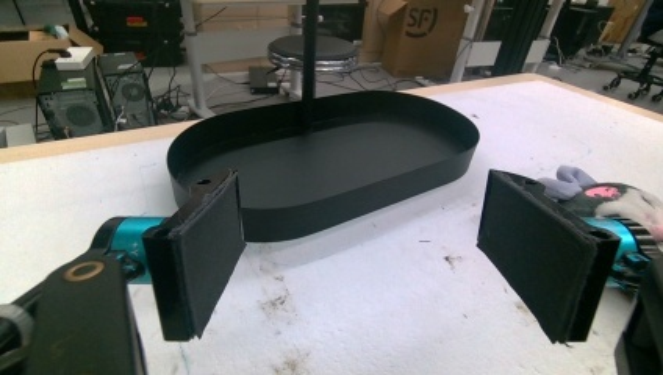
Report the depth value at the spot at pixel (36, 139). 1260 mm
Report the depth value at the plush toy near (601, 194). 221 mm
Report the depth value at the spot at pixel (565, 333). 70 mm
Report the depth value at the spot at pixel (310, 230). 236 mm
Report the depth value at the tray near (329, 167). 310 mm
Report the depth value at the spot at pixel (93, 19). 2110 mm
